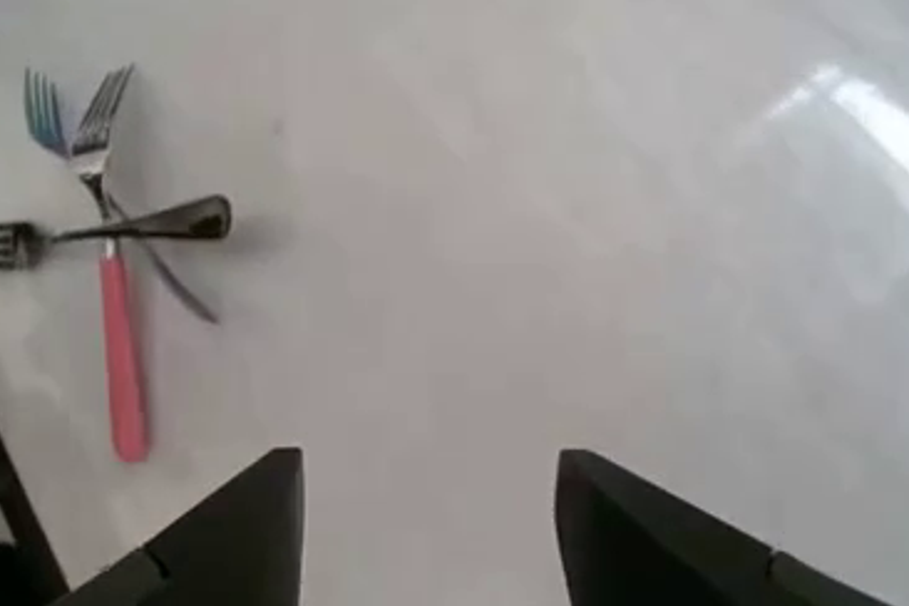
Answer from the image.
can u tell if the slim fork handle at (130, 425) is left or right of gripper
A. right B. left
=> B.
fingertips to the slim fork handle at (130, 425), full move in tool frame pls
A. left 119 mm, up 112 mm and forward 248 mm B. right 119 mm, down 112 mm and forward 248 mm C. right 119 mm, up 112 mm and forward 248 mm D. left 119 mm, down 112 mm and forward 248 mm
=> D.
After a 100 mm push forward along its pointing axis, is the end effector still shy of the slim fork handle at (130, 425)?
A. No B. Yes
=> B.
